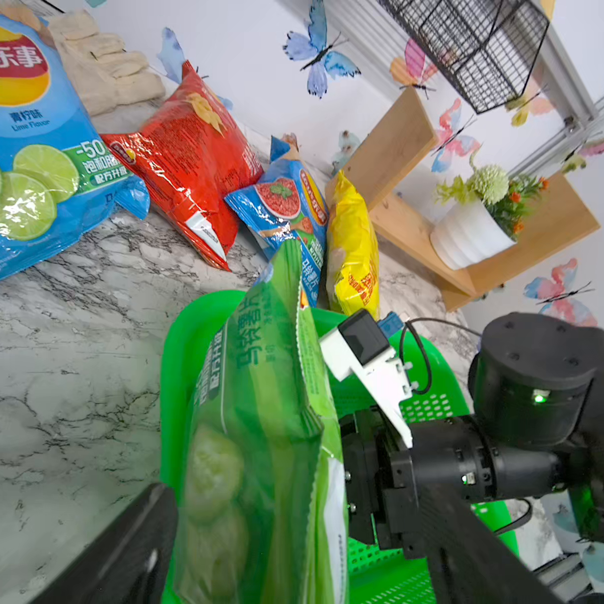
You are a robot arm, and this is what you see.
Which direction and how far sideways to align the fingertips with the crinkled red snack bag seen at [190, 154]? Left: 4.3 inches
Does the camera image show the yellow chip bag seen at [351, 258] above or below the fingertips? Above
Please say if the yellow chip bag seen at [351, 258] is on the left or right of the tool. Right
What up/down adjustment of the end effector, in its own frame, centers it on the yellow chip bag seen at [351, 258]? Down: 1.9 inches
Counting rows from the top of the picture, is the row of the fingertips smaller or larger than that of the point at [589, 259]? Larger
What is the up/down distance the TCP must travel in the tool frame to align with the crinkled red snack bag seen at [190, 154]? Up: 2.5 inches
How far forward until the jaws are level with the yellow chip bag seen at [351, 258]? 13.1 inches
